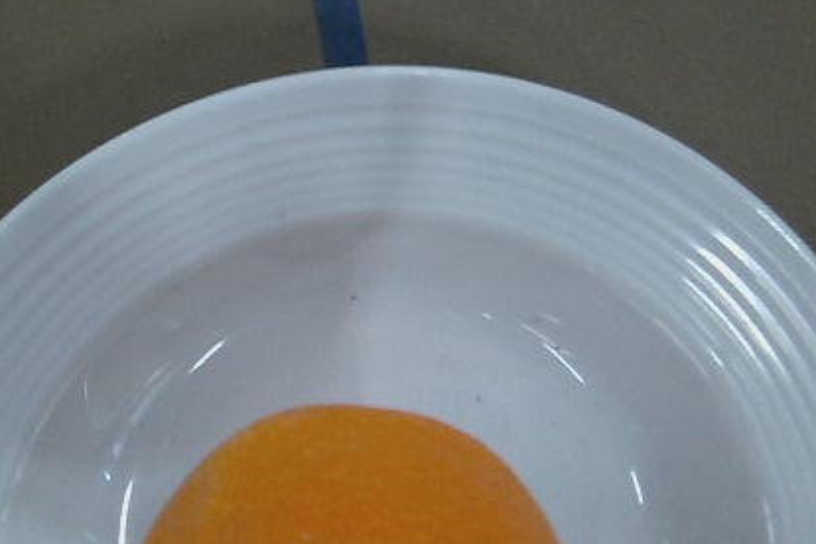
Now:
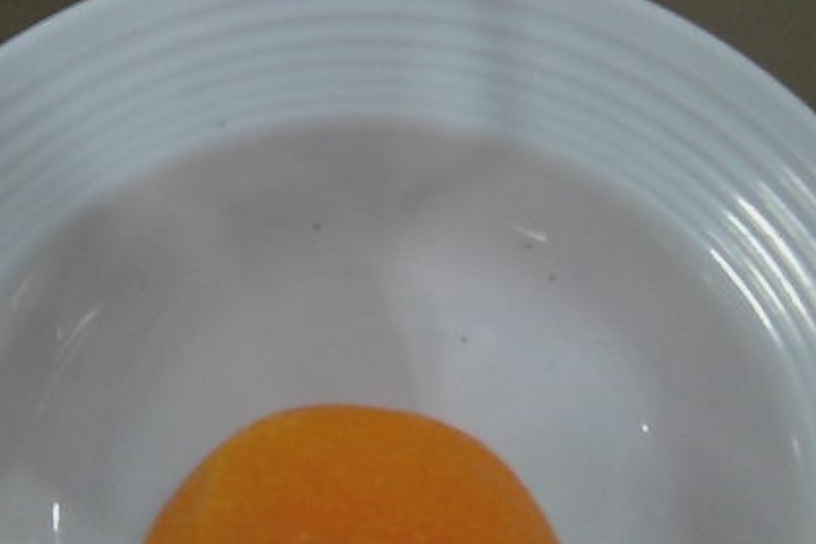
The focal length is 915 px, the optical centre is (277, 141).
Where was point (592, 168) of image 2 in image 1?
[587, 258]
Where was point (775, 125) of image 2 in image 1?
[742, 230]
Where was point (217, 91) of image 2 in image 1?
[275, 186]
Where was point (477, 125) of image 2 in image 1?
[491, 219]
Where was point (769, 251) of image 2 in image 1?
[735, 334]
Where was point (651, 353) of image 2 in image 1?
[635, 414]
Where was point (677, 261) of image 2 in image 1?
[657, 338]
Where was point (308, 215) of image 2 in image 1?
[345, 286]
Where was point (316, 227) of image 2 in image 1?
[351, 296]
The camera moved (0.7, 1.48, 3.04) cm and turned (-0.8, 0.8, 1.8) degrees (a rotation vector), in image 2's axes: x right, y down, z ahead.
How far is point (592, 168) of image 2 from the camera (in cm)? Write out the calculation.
Same point in image 1: (587, 258)
Lens distortion: small
Corrected for the turn = (587, 258) rotated by (0.8, -0.8, -1.8) degrees = (576, 235)
Disparity in y = 235 - 168 = 67 px
Pixels from centre = 235 - 141 = 94 px
Depth = (focal length × move down - pixels from centre × move ahead) / disparity = (915 × 1.48 - 94 × 3.04) / 67 = (1354.2 - 285.76) / 67 = 1068.44 / 67 = 15.9 cm
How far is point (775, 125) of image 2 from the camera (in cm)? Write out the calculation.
Same point in image 1: (742, 230)
Lens distortion: small
Corrected for the turn = (742, 230) rotated by (0.8, -0.8, -1.8) degrees = (728, 202)
Disparity in y = 202 - 125 = 77 px
Pixels from centre = 202 - 141 = 61 px
Depth = (focal length × move down - pixels from centre × move ahead) / disparity = (915 × 1.48 - 61 × 3.04) / 77 = (1354.2 - 185.44) / 77 = 1168.76 / 77 = 15.2 cm
